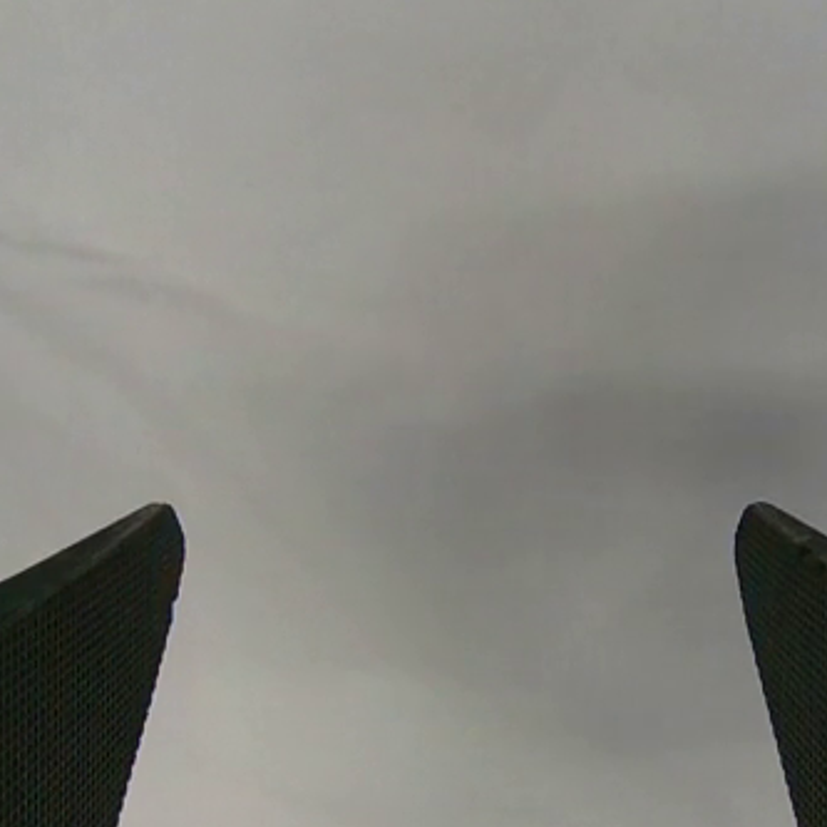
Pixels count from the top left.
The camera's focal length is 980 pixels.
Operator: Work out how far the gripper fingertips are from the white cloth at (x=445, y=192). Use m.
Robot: Around 0.106 metres, I'd say.
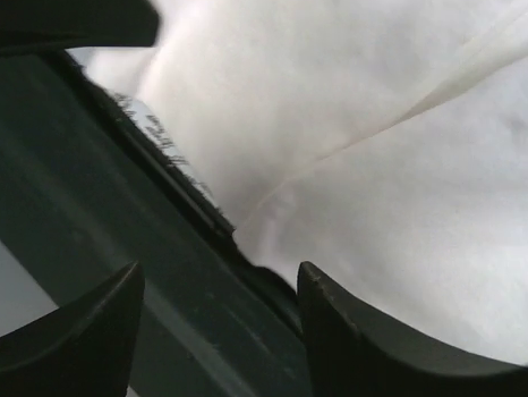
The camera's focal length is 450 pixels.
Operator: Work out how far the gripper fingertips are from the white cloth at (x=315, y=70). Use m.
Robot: Around 0.078 metres, I'd say.
